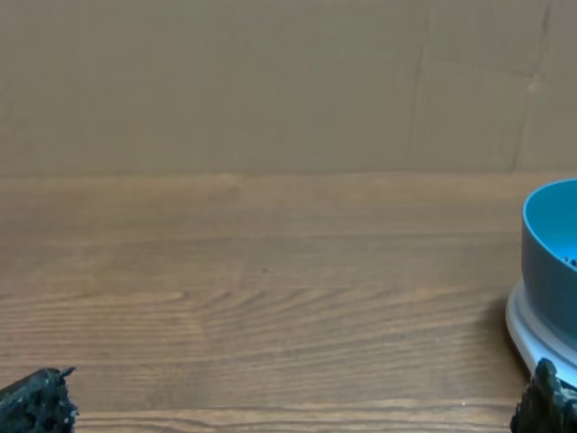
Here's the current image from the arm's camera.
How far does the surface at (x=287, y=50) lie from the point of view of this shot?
Roughly 55.0 centimeters from the viewpoint.
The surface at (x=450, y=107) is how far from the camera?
58.4 centimeters from the camera.
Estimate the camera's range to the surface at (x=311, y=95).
I'd say 57.4 centimeters.
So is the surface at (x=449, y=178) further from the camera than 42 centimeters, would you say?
Yep
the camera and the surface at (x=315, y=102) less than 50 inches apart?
Yep
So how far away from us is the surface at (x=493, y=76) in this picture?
About 56.7 centimeters from the camera.
